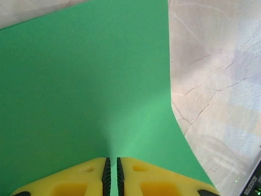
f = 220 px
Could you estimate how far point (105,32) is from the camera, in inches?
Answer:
2.8
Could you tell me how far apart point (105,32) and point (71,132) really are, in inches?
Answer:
1.4
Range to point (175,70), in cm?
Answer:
11.4
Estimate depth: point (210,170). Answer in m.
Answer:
0.213
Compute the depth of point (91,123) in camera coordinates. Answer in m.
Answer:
0.080
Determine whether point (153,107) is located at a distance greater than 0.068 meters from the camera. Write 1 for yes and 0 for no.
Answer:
1
